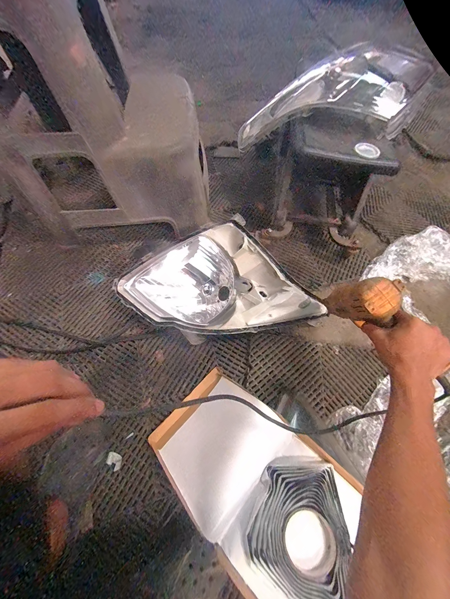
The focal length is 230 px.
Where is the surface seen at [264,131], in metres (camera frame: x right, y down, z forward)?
(0.102, -0.433, 0.601)

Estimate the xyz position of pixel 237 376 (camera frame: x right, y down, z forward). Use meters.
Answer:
(0.034, 0.205, 0.625)

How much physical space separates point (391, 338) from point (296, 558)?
1.292ft

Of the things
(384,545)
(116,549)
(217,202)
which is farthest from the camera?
(217,202)

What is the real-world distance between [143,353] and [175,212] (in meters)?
0.419

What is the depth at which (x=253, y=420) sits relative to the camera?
0.469 meters

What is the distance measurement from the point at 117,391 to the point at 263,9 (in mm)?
2155

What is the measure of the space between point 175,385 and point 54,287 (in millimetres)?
473

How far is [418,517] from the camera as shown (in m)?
0.221

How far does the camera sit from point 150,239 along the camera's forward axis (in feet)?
2.553

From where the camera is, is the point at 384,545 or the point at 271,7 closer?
the point at 384,545

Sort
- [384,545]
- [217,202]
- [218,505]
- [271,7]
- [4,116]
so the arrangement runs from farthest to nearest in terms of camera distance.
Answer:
[271,7] > [217,202] > [4,116] > [218,505] > [384,545]

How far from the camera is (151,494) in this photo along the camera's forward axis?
51.6 cm

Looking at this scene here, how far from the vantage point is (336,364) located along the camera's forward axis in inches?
25.23

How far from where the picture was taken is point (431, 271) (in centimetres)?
76.8

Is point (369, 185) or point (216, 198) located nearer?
point (369, 185)

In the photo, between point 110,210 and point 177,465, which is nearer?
point 177,465

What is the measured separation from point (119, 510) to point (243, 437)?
12.26 inches

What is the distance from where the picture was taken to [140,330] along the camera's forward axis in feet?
2.189

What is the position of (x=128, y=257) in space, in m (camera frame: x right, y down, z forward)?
(-0.318, -0.138, 0.767)

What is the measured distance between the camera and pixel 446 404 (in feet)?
1.968

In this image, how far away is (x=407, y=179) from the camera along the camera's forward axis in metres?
0.973

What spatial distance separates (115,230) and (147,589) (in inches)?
34.58
